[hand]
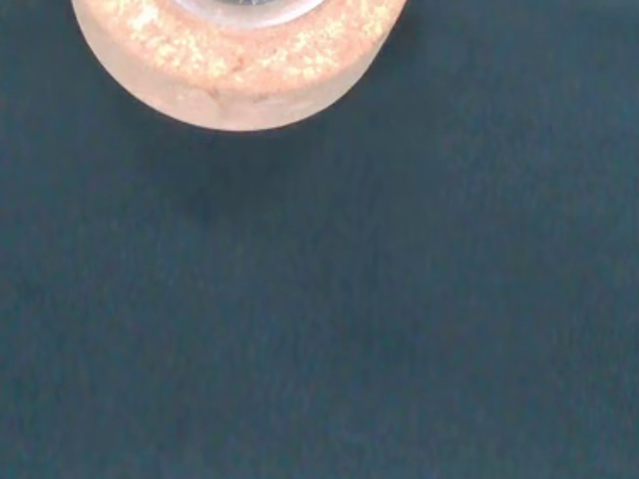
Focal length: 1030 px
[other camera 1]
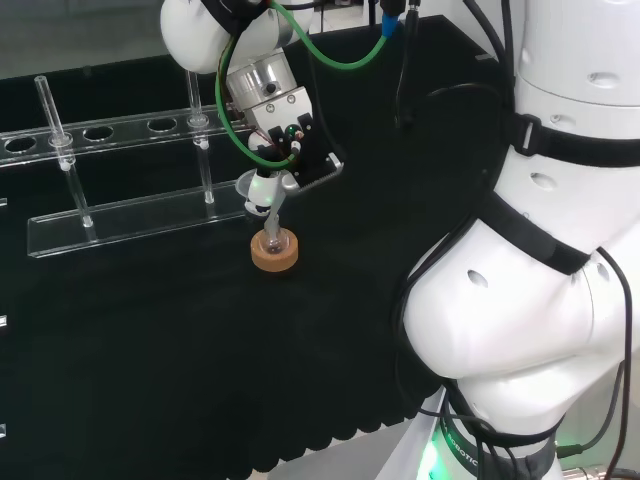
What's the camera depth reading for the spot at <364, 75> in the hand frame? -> around 0.253m
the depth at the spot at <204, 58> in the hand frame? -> around 0.217m
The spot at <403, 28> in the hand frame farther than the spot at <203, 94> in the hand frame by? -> around 0.036m
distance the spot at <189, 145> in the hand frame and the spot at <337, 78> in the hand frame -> around 0.040m
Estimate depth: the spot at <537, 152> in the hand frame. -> around 0.258m
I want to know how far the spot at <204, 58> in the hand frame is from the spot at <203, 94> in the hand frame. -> around 0.008m
